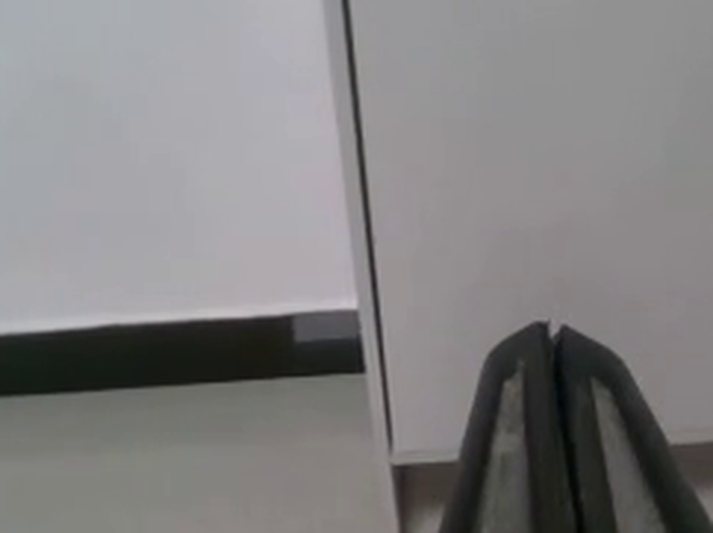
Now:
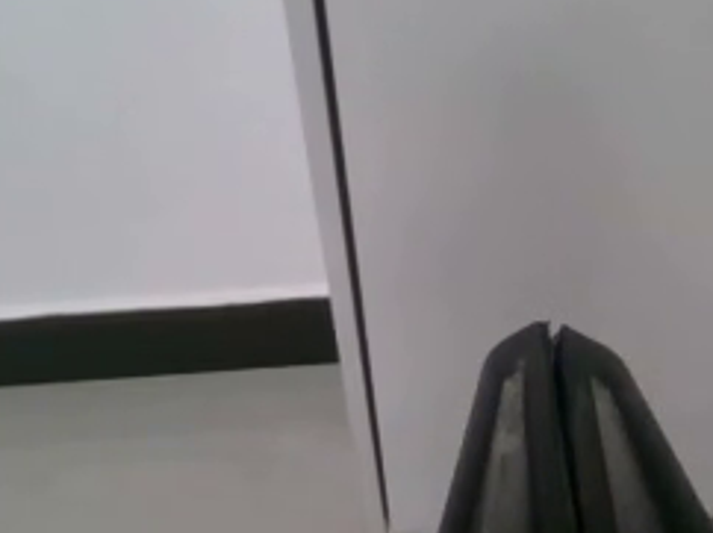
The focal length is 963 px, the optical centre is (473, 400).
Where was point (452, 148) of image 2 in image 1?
[444, 110]
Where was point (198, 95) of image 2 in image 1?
[246, 136]
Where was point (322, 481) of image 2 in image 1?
[339, 460]
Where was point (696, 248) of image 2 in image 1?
[621, 193]
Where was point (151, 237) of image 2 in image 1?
[201, 256]
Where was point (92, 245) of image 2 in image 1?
[153, 263]
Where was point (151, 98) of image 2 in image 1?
[209, 138]
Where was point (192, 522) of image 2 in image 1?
[229, 492]
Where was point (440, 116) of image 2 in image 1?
[436, 86]
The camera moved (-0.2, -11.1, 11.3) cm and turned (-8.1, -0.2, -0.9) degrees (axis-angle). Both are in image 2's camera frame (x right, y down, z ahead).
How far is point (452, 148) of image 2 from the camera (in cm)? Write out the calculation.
Same point in image 1: (444, 110)
Lens distortion: small
Corrected for the turn = (444, 110) rotated by (8.1, 0.2, 0.9) degrees = (452, -47)
Shift in y = -47 − 148 = -195 px
Pixels from centre = -47 − 400 = -447 px
Depth = (focal length × move down − pixels from centre × move ahead) ÷ shift = (963 × (-11.1) − (-447) × 11.3) ÷ (-195) = (-10689.3 − (-5051.1)) ÷ (-195) = -5638.2 ÷ (-195) = 28.9 cm
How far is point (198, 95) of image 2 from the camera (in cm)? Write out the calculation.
Same point in image 1: (246, 136)
Lens distortion: small
Corrected for the turn = (246, 136) rotated by (8.1, 0.2, 0.9) degrees = (243, -21)
Shift in y = -21 − 95 = -116 px
Pixels from centre = -21 − 400 = -421 px
Depth = (focal length × move down − pixels from centre × move ahead) ÷ shift = (963 × (-11.1) − (-421) × 11.3) ÷ (-116) = (-10689.3 − (-4757.3)) ÷ (-116) = -5932 ÷ (-116) = 51.1 cm
